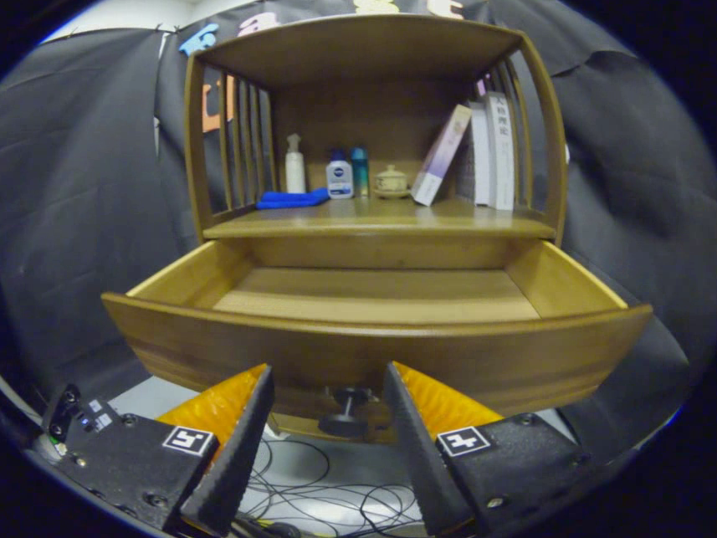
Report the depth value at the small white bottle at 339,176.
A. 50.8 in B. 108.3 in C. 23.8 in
C
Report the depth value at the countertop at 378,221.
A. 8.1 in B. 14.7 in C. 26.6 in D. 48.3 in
B
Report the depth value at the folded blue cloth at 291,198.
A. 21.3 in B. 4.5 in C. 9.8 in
A
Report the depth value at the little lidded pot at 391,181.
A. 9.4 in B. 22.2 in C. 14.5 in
B
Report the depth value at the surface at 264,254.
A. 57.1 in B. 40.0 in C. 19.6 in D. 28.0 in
C
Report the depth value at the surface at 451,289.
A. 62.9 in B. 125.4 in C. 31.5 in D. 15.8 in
D
